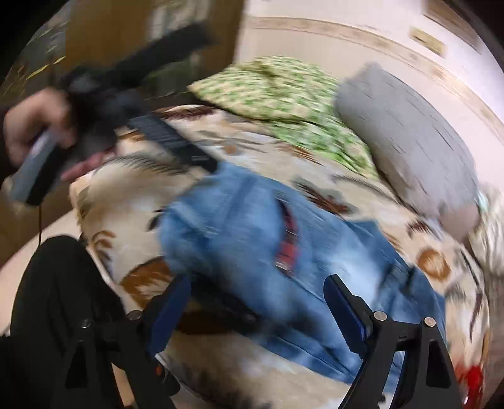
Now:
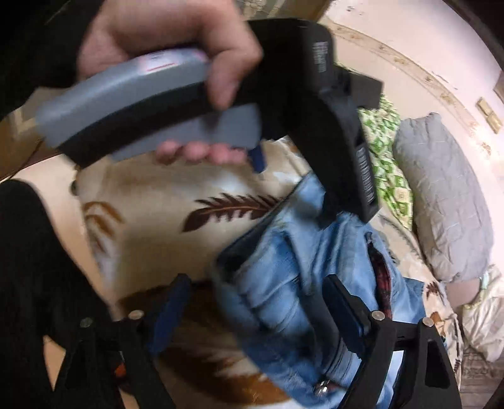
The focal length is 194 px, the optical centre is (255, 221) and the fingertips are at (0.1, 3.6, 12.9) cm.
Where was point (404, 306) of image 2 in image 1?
[350, 245]
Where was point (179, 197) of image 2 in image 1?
[141, 212]
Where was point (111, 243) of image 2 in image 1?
[111, 251]
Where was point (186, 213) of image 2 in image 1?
[148, 220]
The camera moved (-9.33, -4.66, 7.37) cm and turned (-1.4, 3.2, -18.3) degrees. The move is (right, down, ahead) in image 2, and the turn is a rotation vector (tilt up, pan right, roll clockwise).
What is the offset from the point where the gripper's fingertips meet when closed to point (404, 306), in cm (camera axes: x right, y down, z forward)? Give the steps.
In image 1: (350, 245)
Lens distortion: too large to triangulate
Estimated depth: about 17.9 cm
Right of the camera: about 19.6 cm
Down from the camera: about 11.3 cm
From the fingertips = (right, down, depth) - fingertips = (19.6, 11.3, 17.9) - (0.1, 3.6, 12.9) = (19.5, 7.7, 5.0) cm
Between the fingers? no
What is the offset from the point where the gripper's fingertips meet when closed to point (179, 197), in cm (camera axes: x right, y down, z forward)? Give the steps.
In image 1: (141, 212)
Lens distortion: too large to triangulate
Estimated depth: about 16.5 cm
Right of the camera: about -6.9 cm
Down from the camera: about -2.2 cm
From the fingertips = (right, down, depth) - fingertips = (-6.9, -2.2, 16.5) - (0.1, 3.6, 12.9) = (-7.0, -5.8, 3.6) cm
Between the fingers? no
